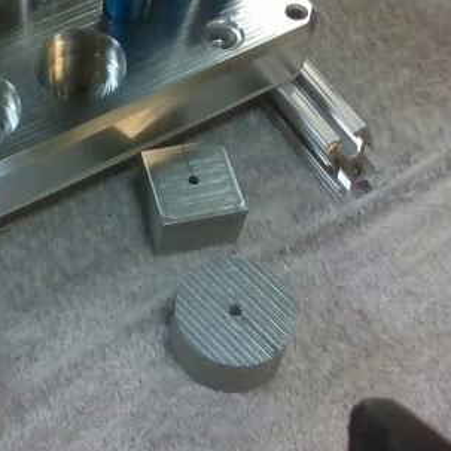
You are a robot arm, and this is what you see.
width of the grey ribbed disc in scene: 4.6 cm
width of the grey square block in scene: 4.4 cm
